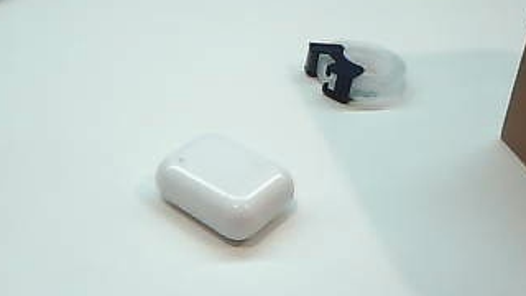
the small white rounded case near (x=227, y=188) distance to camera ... 31 cm
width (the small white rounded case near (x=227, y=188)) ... 5 cm
